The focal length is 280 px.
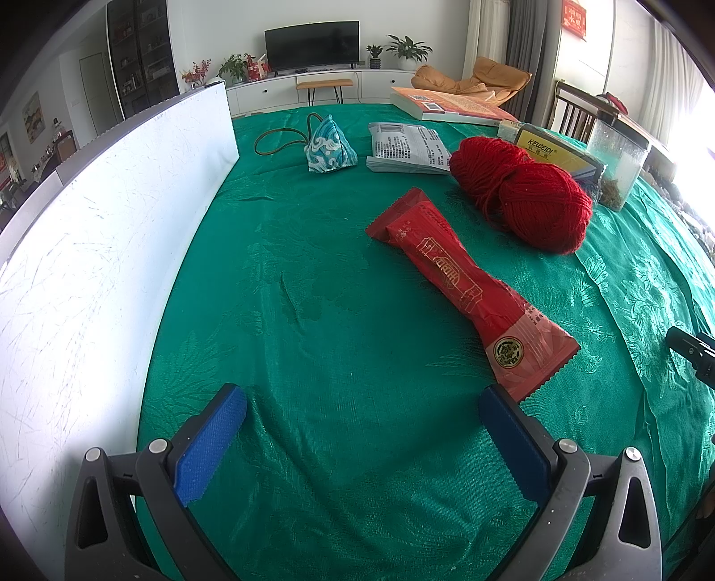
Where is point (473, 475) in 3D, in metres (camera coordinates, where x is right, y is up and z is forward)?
(0.045, -0.068, 0.090)

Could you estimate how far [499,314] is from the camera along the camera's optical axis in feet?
0.359

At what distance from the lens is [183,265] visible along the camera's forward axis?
0.526 ft

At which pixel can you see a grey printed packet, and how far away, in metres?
(409, 148), 0.226 metres

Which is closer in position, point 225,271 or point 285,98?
point 225,271

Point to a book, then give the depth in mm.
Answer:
[447, 105], 346 mm

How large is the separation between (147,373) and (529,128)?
1.336 feet

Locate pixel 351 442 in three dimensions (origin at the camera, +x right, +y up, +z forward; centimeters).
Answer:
(-0.4, -5.4, 10.0)

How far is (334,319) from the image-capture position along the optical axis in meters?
0.135

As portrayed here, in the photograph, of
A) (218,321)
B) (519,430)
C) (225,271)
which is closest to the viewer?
(519,430)

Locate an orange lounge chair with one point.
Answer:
(482, 77)

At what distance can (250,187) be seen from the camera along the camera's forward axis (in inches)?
8.54

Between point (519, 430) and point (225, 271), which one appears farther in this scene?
point (225, 271)

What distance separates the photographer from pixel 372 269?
15.4 cm

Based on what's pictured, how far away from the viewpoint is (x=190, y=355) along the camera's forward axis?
0.122 meters

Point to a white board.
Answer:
[89, 250]

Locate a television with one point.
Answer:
[312,45]

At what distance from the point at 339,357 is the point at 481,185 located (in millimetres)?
154

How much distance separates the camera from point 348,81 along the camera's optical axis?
5.905 ft

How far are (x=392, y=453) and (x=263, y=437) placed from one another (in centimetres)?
5.3

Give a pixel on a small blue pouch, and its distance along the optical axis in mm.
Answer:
[328,145], 201 mm

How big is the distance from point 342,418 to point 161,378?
97 millimetres

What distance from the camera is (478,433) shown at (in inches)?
3.95
